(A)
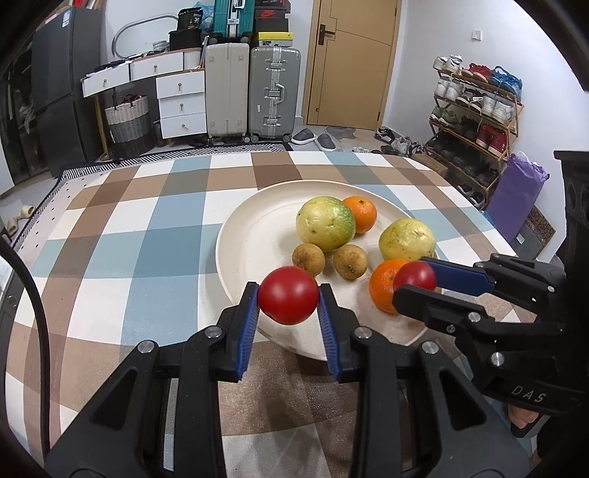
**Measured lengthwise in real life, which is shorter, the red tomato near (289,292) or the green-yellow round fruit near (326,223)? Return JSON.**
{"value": "red tomato"}

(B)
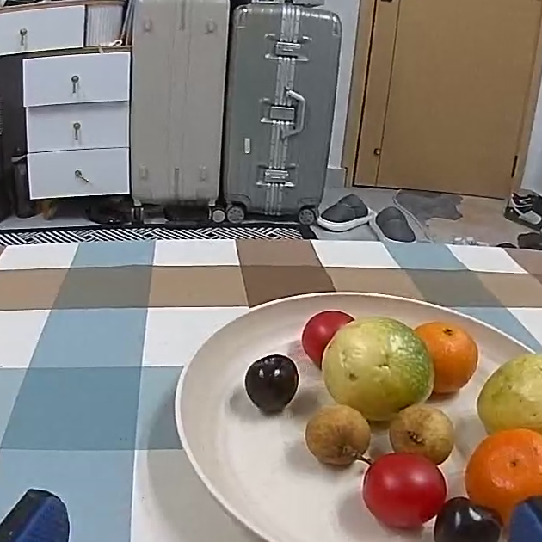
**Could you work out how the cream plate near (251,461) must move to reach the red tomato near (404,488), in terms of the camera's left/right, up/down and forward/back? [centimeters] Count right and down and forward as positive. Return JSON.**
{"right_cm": 5.8, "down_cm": 0.2, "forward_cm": -3.9}

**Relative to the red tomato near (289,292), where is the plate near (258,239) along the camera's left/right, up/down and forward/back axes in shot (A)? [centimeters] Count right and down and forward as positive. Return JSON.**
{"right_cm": -2.8, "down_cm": -2.0, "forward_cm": 10.3}

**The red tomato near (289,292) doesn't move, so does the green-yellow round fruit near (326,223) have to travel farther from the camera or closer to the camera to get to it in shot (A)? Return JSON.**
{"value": "closer"}

